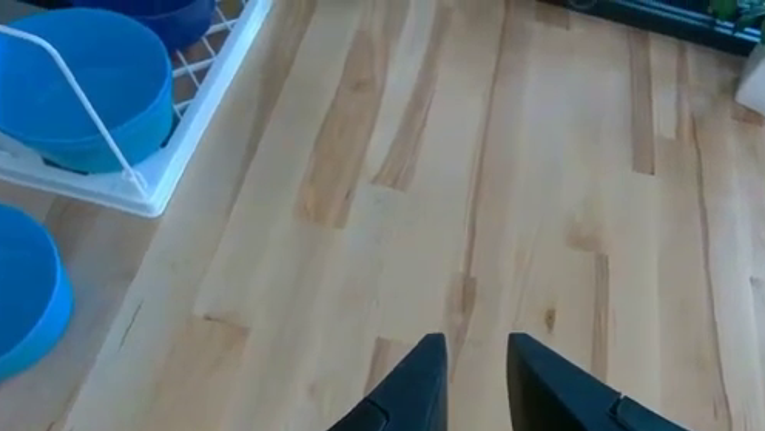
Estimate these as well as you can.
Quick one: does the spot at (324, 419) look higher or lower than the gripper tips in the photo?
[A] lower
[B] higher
A
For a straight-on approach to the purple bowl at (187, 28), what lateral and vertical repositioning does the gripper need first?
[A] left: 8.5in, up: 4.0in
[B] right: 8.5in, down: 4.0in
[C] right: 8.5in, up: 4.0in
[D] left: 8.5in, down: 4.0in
A
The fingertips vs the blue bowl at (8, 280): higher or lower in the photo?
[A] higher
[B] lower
B
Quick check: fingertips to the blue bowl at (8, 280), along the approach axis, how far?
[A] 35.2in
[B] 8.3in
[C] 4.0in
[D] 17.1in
B
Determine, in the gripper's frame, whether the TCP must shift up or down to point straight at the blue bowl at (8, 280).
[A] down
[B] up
A
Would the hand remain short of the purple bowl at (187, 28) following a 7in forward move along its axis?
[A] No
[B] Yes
B
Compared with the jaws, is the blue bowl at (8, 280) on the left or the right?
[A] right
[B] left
B
